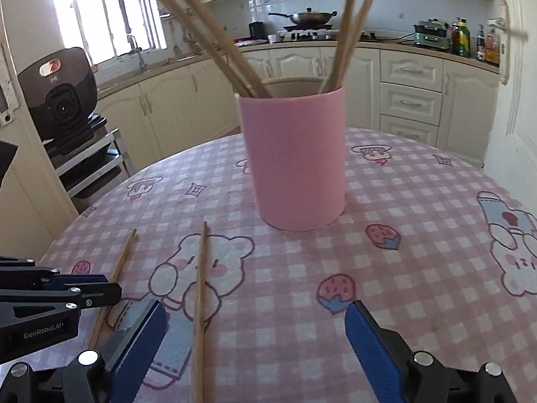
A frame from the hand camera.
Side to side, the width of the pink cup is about seven centimetres.
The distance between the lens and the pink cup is sixteen centimetres.
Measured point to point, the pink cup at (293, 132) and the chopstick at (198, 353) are fifteen centimetres apart.
